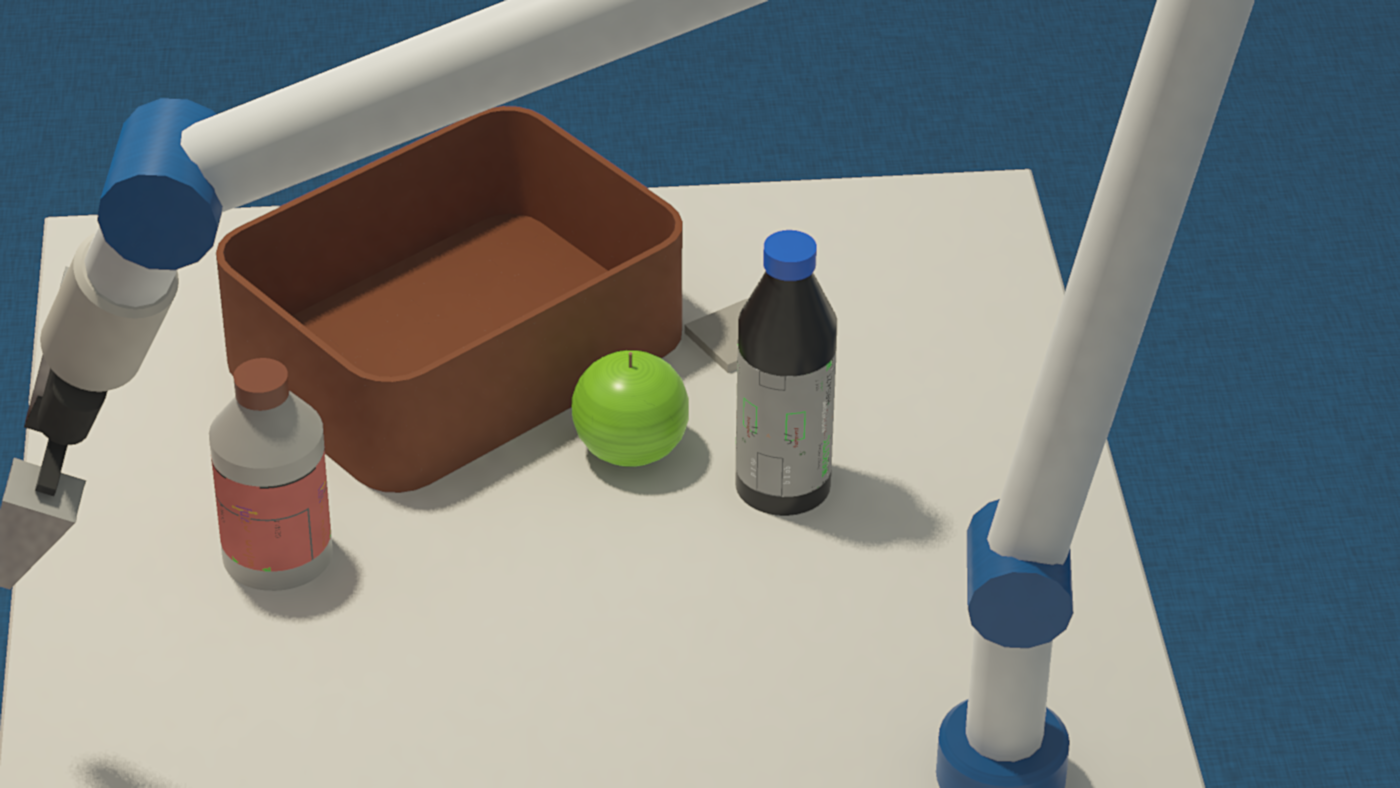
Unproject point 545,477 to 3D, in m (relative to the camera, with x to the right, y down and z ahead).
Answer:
(-0.091, 0.049, 2.038)

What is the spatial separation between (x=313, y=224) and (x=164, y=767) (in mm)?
409

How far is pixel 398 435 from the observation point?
1999 millimetres

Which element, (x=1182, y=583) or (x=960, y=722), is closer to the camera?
(x=960, y=722)

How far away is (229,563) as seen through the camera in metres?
1.964

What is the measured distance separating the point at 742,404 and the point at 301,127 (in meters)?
0.529

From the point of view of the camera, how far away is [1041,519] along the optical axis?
1.705 m

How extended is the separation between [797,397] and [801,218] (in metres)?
0.303

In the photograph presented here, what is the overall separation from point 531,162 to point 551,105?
1492 mm

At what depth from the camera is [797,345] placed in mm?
1934

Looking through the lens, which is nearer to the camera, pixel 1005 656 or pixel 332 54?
pixel 1005 656

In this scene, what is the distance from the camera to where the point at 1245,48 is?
12.388 ft

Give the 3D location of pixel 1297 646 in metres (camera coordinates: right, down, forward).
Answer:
(0.529, 0.224, 3.053)

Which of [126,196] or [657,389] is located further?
[657,389]

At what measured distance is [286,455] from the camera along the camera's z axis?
6.250ft

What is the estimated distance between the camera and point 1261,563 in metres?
3.136

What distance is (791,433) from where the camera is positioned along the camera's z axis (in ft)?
6.474
